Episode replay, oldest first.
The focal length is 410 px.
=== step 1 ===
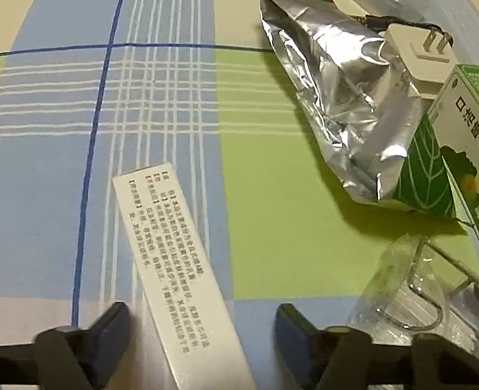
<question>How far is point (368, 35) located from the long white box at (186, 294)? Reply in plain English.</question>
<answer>The distance from point (368, 35) to the long white box at (186, 294) is 183 mm.</answer>
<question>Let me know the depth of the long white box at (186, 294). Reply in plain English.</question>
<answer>The long white box at (186, 294) is at a depth of 144 mm.</answer>
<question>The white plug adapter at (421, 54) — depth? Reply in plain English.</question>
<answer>From where the picture was taken, the white plug adapter at (421, 54) is about 254 mm away.</answer>
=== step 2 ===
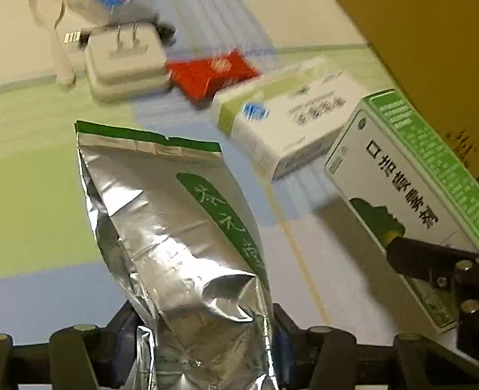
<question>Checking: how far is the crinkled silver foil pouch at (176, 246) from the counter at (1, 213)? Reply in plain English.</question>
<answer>distance from the crinkled silver foil pouch at (176, 246) to the counter at (1, 213) is roughly 161 mm</answer>
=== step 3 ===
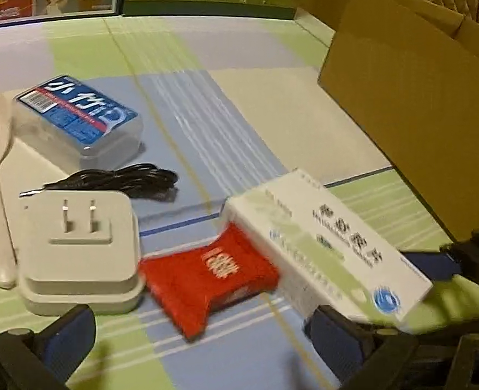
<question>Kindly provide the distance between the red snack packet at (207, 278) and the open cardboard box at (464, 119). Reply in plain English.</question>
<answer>The segment joining the red snack packet at (207, 278) and the open cardboard box at (464, 119) has a length of 230 mm.</answer>
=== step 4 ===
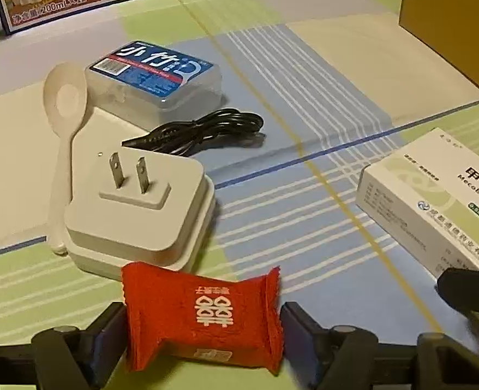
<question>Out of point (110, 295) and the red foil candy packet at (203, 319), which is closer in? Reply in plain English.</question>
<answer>Depth-wise, of point (110, 295) and the red foil candy packet at (203, 319), the nearer is the red foil candy packet at (203, 319).</answer>
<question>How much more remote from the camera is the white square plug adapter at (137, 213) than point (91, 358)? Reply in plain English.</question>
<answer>Relative to the camera, the white square plug adapter at (137, 213) is deeper than point (91, 358) by 78 mm.</answer>
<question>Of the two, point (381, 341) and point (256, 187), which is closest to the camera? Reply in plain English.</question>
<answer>Out of point (381, 341) and point (256, 187), closest to the camera is point (381, 341).</answer>
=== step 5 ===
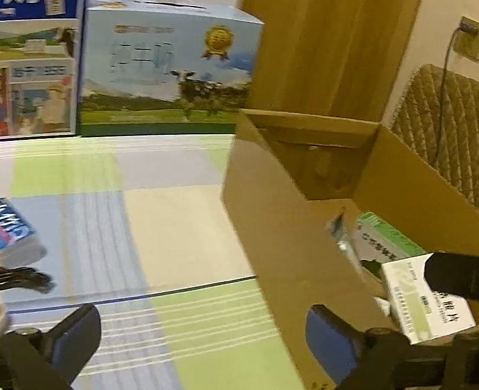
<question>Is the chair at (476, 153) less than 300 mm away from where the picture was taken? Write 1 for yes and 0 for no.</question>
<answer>0</answer>
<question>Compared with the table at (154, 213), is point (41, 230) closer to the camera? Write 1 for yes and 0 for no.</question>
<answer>1</answer>
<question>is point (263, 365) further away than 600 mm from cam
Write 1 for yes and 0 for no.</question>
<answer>0</answer>
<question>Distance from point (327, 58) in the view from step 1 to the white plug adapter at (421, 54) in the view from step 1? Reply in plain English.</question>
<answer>The white plug adapter at (421, 54) in the view from step 1 and point (327, 58) in the view from step 1 sit about 86 mm from each other.</answer>
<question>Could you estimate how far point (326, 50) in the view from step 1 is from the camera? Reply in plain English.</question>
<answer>The range from the camera to point (326, 50) in the view from step 1 is 224 mm.</answer>
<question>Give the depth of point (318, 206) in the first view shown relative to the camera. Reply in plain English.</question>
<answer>The depth of point (318, 206) in the first view shown is 217 mm.</answer>
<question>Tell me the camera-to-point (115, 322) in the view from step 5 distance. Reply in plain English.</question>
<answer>The distance between the lens and point (115, 322) in the view from step 5 is 341 mm.</answer>
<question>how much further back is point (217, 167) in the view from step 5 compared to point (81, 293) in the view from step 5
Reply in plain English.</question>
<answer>The distance from the camera to point (217, 167) in the view from step 5 exceeds that to point (81, 293) in the view from step 5 by 248 mm.</answer>
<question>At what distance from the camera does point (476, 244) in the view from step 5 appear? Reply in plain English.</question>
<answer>Point (476, 244) in the view from step 5 lies at roughly 387 mm from the camera.</answer>
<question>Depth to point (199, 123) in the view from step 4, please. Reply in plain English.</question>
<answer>The distance between the lens and point (199, 123) in the view from step 4 is 231 mm.</answer>
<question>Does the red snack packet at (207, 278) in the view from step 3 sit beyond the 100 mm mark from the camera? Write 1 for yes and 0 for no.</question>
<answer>1</answer>
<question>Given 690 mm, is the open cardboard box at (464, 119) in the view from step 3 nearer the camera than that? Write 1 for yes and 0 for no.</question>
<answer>1</answer>
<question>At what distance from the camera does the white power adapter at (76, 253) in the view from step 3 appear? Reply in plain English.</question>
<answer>The white power adapter at (76, 253) in the view from step 3 is at a depth of 181 mm.</answer>
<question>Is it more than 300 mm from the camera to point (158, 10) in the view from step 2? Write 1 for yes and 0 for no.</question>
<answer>1</answer>
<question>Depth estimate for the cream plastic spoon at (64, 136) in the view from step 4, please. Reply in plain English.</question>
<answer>The camera is separated from the cream plastic spoon at (64, 136) in the view from step 4 by 253 mm.</answer>
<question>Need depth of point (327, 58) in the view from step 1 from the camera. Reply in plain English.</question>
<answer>Along the camera's viewing axis, point (327, 58) in the view from step 1 is 224 mm out.</answer>
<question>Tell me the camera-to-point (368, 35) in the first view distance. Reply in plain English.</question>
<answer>Point (368, 35) in the first view is at a depth of 224 mm.</answer>
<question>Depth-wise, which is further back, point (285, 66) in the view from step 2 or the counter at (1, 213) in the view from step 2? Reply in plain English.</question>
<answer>Checking point (285, 66) in the view from step 2 against the counter at (1, 213) in the view from step 2, the farther from the camera turns out to be point (285, 66) in the view from step 2.</answer>
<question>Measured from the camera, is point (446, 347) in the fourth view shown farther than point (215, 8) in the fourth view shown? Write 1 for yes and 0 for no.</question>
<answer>0</answer>
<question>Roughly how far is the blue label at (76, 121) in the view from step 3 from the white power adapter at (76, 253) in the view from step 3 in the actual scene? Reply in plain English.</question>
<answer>A straight line from the blue label at (76, 121) in the view from step 3 to the white power adapter at (76, 253) in the view from step 3 would be 97 mm long.</answer>
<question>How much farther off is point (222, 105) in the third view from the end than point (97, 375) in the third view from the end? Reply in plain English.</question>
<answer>Point (222, 105) in the third view from the end sits deeper in the scene than point (97, 375) in the third view from the end, by 187 mm.</answer>
